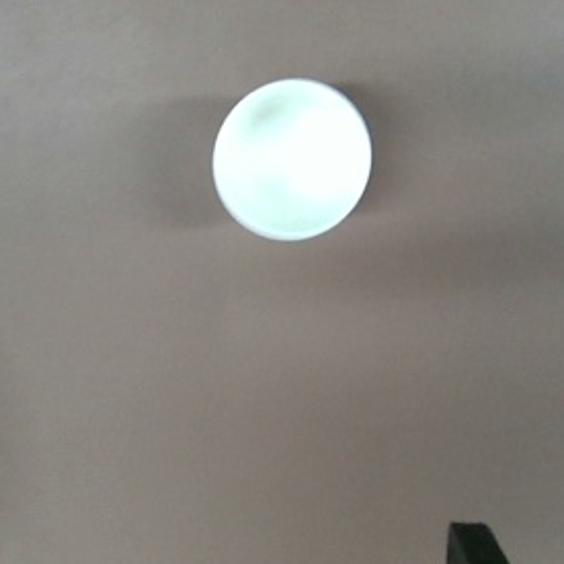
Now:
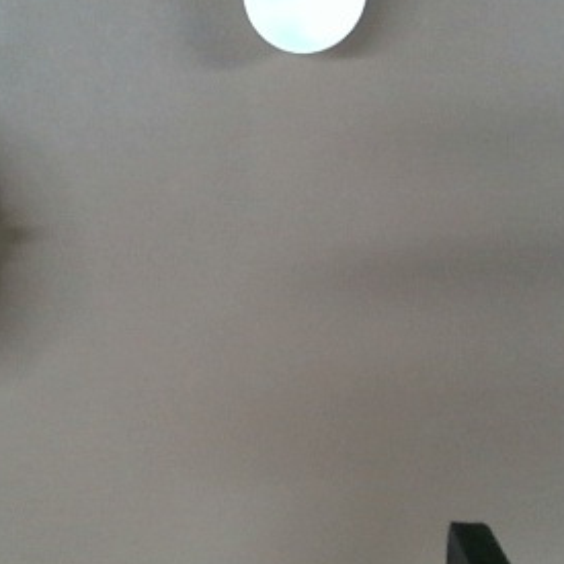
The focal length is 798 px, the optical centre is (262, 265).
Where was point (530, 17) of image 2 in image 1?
[562, 166]
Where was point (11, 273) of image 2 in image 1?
out of view
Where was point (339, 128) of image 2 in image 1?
[333, 296]
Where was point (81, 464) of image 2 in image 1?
out of view
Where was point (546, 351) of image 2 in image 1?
out of view
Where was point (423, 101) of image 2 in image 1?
[434, 264]
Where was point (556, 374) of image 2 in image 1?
out of view
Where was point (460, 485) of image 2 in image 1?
out of view
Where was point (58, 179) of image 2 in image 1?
out of view
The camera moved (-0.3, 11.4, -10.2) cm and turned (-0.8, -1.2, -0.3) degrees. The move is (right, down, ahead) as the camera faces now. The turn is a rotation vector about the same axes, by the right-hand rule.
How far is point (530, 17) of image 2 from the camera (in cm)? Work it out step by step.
Same point in image 1: (562, 166)
Lens distortion: small
Without the rotation = (562, 166) rotated by (0.8, 1.2, 0.3) degrees = (582, 155)
Shift in y = 155 − 17 = 138 px
Pixels from centre = 155 − 265 = -110 px
Depth = (focal length × move down − pixels from centre × move ahead) / shift = (798 × 11.4 − (-110) × (-10.2)) / 138 = (9097.2 − 1122) / 138 = 7975.2 / 138 = 57.8 cm
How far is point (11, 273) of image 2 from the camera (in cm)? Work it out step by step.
Same point in image 1: out of view, so can't triangulate
Estimated depth ≈ 61.8 cm
